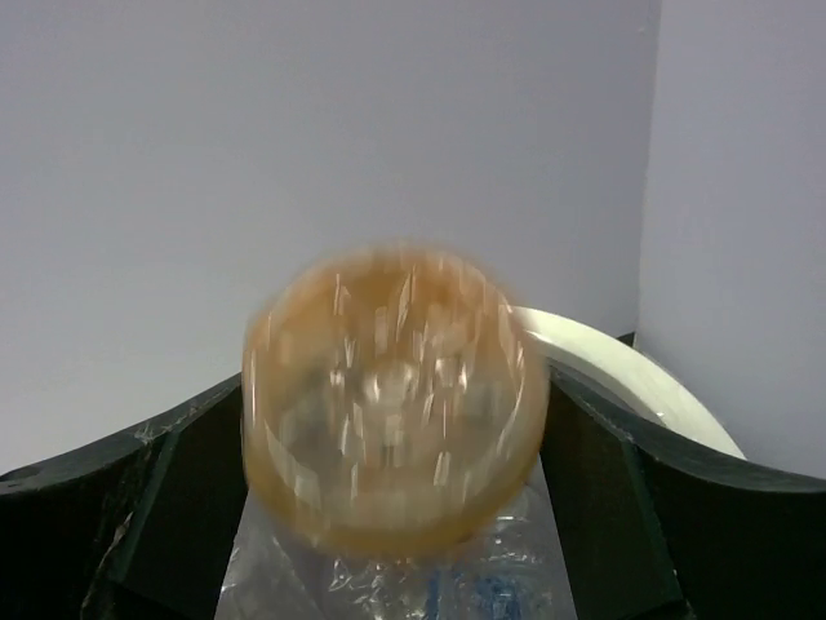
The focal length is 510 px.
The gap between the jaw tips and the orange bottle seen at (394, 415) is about 3.4 cm.
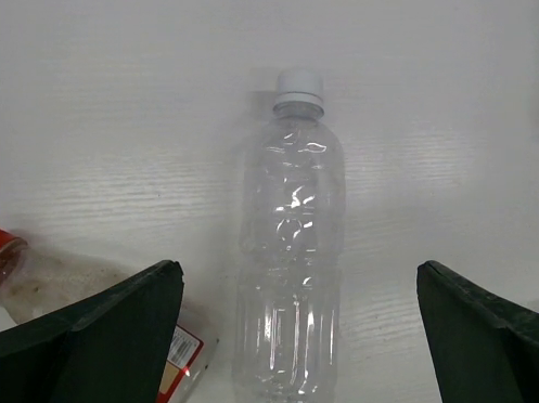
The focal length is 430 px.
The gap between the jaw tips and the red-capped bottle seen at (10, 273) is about 18.0 cm.
